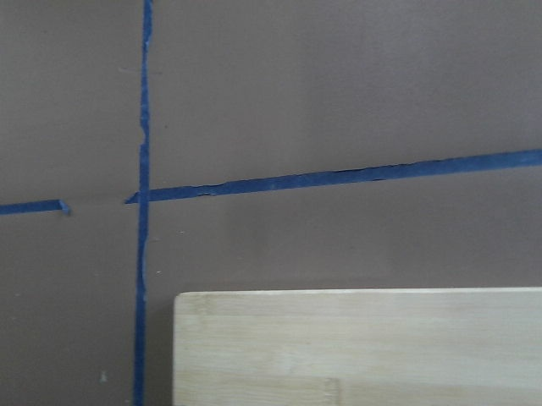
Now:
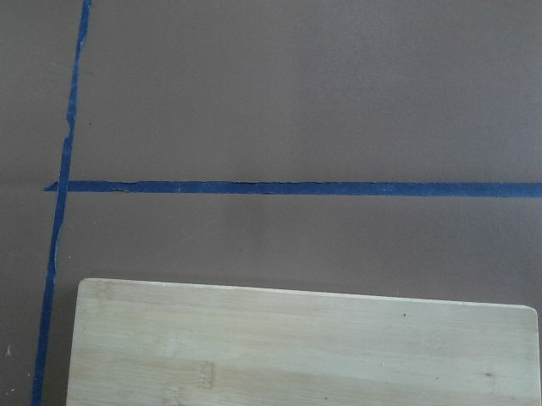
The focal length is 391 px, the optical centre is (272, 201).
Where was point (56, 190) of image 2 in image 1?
[137, 202]
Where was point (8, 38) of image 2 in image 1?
[70, 50]
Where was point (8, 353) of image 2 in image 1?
[102, 380]
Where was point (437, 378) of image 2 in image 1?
out of view
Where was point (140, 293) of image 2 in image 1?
[244, 305]
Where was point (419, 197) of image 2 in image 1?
out of view
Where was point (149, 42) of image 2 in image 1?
[220, 32]
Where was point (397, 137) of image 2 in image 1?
[530, 99]
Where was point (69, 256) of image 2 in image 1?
[159, 270]
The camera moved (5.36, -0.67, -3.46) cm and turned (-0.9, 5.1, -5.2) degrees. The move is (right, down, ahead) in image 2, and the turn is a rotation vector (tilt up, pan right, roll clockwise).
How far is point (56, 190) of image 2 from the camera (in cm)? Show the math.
Match in image 1: (137, 202)
Lens distortion: small
Without the rotation = (137, 202) rotated by (0.9, -5.1, 5.2) degrees = (97, 181)
Parallax in x = 97 - 56 = 41 px
Pixels from centre = 97 - 272 = -175 px
Depth = (focal length * move right - pixels from centre * move ahead) / parallax = (391 * 5.36 - (-175) * (-3.46)) / 41 = (2095.76 - 605.5) / 41 = 1490.26 / 41 = 36.3 cm
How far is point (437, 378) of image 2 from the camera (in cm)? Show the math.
Match in image 1: out of view, so can't triangulate
Depth by eye ≈ 25.8 cm
